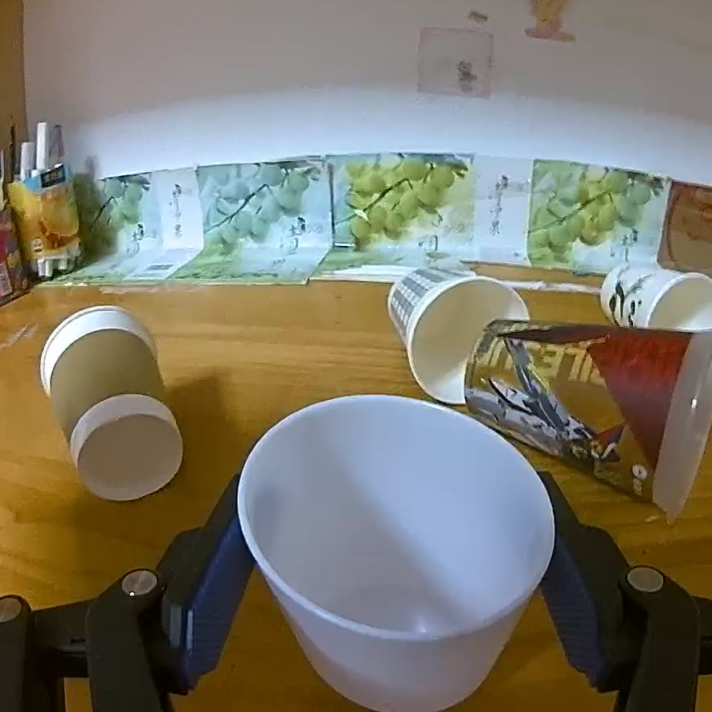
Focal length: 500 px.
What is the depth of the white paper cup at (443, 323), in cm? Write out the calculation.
Physical size ≈ 6.1 cm
Opposite edges: (410, 367), (480, 276)
Size in the image = √((480 − 410)² + (367 − 276)²) = 115 px
Distance = focal length × physical size ÷ size in the image = 500 × 6.1 ÷ 115 = 26.5 cm
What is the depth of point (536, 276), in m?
0.460
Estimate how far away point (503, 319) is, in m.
0.247
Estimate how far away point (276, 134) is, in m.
0.481
